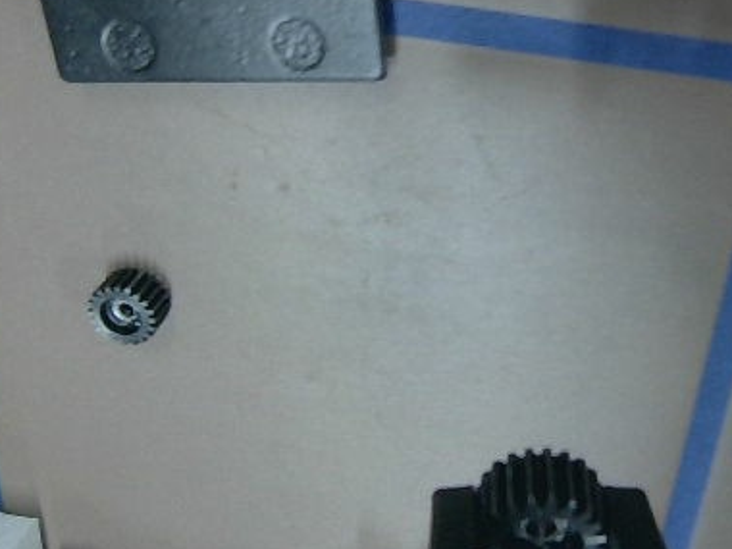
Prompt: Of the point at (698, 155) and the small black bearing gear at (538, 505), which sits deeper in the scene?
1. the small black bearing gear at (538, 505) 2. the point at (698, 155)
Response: 2.

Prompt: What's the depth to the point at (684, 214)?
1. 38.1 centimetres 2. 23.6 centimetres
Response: 2.

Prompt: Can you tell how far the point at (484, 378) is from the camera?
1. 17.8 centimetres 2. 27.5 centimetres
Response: 2.

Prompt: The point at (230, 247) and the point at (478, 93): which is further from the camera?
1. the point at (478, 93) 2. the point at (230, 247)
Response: 2.

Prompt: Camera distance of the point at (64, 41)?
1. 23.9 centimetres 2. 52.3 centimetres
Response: 1.

